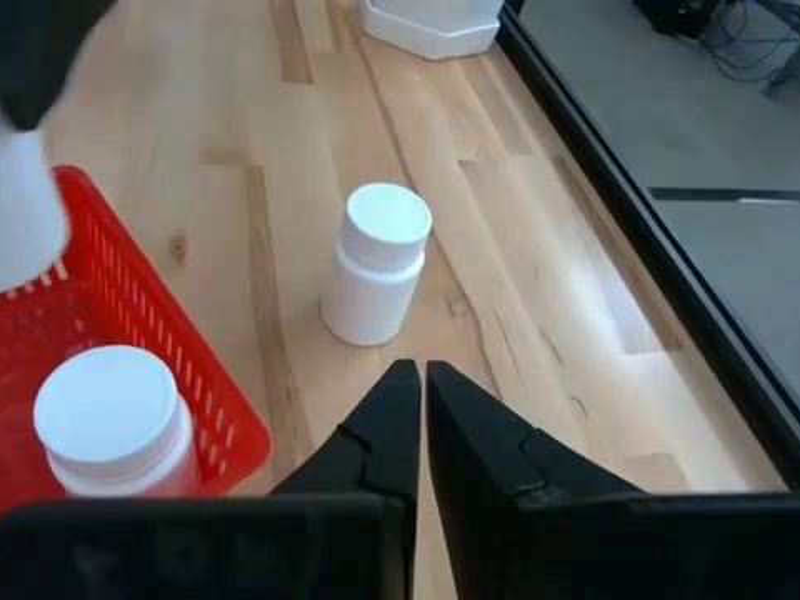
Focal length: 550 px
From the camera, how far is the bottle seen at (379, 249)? About 214 mm from the camera.
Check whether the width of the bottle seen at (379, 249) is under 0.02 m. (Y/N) N
